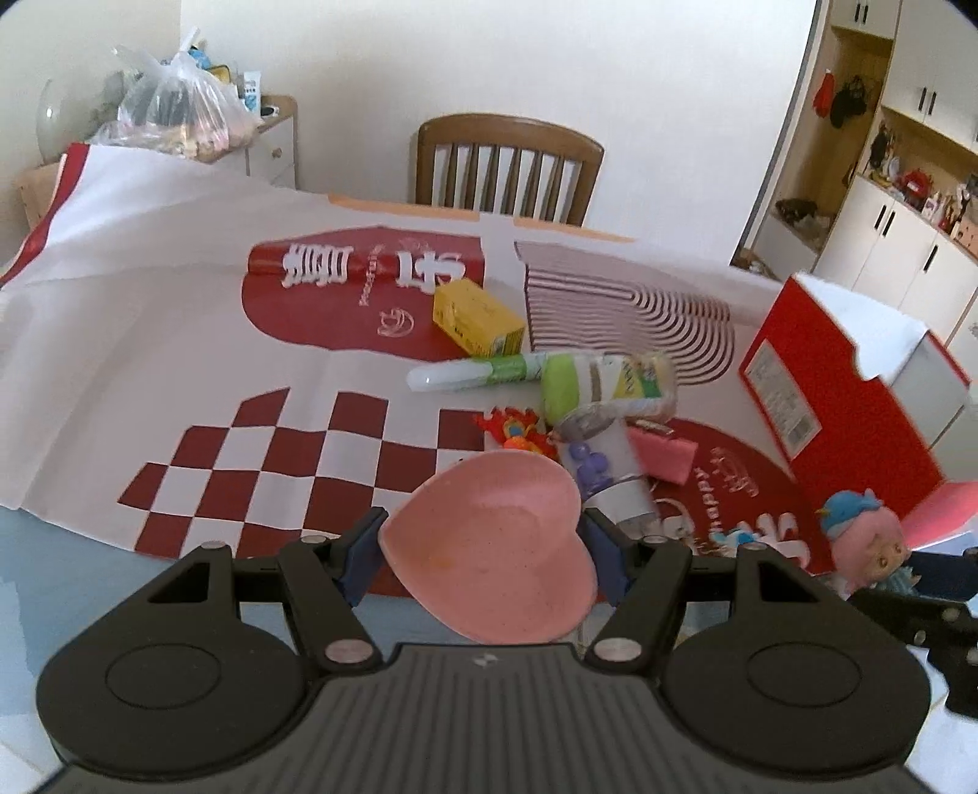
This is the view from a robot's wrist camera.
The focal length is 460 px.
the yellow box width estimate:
44 mm
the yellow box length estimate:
78 mm
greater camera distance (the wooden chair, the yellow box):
The wooden chair
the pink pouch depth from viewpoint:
249 mm
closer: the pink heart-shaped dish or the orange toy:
The pink heart-shaped dish
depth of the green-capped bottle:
260 mm
